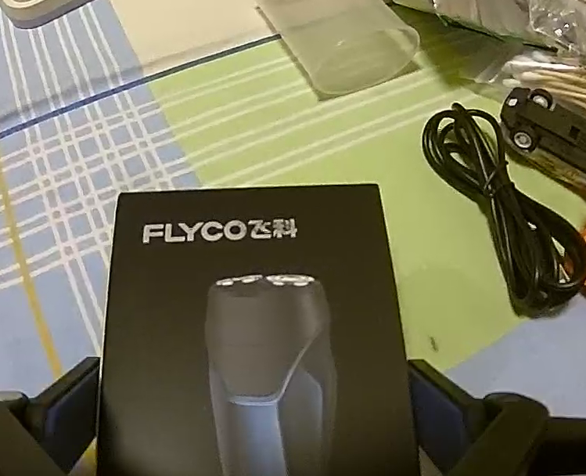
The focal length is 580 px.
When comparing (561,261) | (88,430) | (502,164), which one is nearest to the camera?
(88,430)

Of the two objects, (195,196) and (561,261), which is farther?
(561,261)

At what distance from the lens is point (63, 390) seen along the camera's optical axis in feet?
0.387

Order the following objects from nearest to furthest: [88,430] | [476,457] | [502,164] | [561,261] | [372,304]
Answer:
[476,457] < [88,430] < [372,304] < [561,261] < [502,164]

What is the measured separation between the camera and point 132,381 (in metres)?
0.136

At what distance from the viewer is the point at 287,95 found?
0.253 meters

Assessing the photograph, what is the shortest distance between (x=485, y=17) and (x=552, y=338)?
14.1 centimetres

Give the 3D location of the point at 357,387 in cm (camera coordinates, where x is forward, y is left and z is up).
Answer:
(13.7, -1.6, -3.6)

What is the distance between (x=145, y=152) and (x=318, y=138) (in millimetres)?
72

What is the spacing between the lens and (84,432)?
12.3 cm

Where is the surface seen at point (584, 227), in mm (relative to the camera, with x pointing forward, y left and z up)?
(211, -116, 4)

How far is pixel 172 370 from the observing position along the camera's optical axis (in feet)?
0.451

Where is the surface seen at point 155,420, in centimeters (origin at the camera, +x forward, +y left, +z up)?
(13.1, 3.2, -4.3)

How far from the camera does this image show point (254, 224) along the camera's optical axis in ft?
0.522

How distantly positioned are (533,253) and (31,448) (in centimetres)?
17.2

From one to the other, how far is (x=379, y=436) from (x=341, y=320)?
31mm

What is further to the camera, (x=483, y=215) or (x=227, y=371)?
(x=483, y=215)

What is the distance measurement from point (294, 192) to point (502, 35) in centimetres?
14.6

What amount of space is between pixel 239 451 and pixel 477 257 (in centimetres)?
12.9

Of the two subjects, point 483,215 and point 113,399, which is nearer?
point 113,399

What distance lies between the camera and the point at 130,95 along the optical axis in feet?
0.813

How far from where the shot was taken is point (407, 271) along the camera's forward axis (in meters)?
0.212

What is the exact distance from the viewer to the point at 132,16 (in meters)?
0.276
